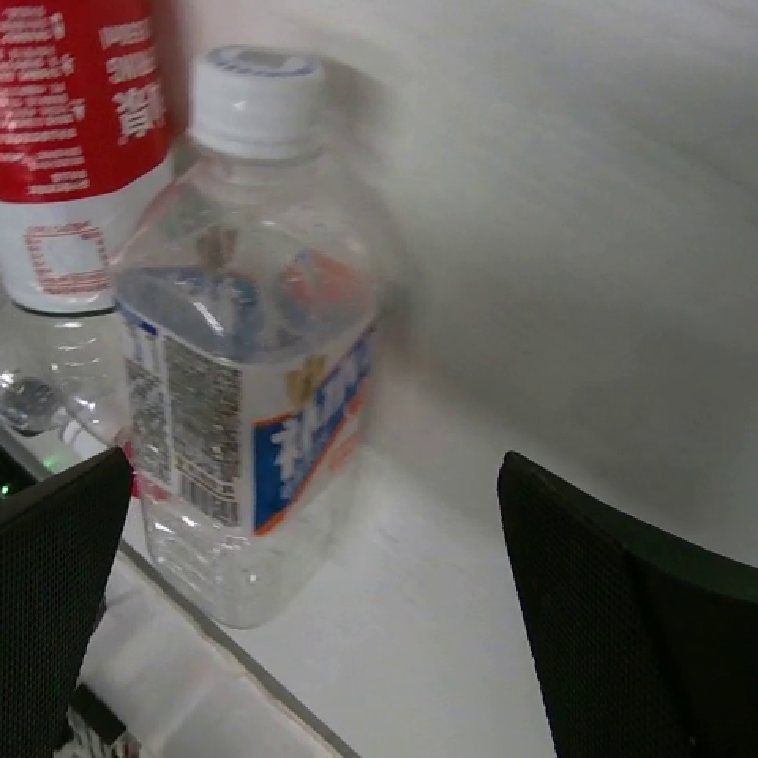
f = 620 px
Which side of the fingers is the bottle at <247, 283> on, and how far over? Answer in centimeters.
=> 1.7 cm to the left.
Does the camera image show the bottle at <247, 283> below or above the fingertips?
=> Above.
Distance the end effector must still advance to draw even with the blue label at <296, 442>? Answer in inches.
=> 0.7 in.
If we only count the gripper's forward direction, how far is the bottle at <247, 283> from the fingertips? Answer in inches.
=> 1.4 in.
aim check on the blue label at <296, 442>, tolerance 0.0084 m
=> No.
